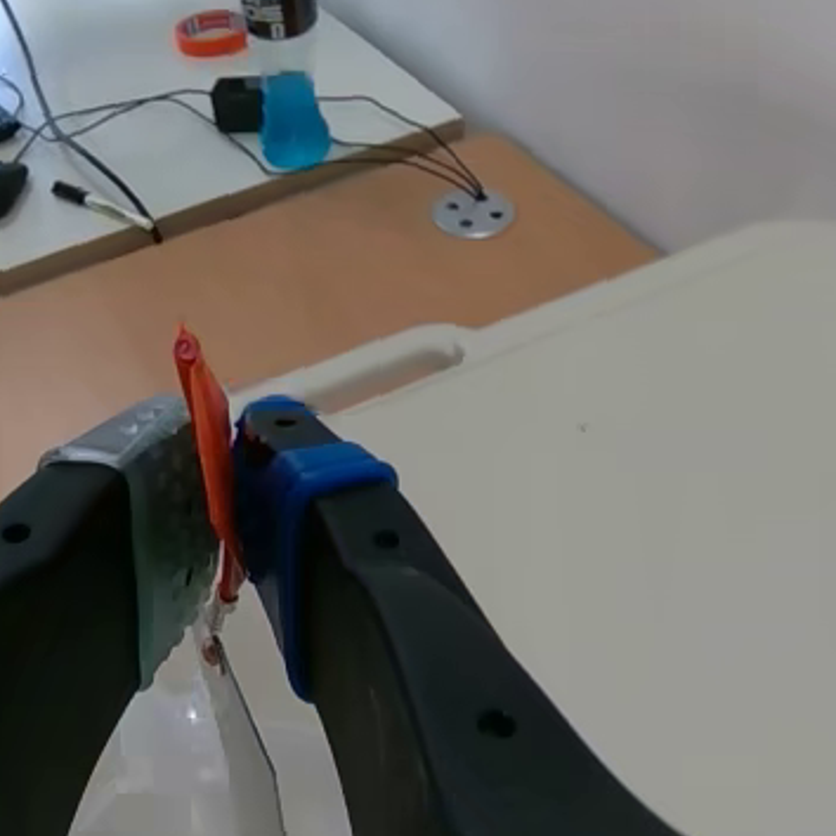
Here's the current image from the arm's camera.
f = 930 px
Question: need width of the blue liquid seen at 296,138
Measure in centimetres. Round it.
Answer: 6 cm

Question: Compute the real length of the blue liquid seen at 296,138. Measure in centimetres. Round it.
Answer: 9 cm

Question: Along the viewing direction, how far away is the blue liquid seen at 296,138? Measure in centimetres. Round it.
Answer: 92 cm

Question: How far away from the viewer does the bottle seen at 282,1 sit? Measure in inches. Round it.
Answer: 32 in

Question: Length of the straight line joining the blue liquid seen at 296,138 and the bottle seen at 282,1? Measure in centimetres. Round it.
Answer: 14 cm

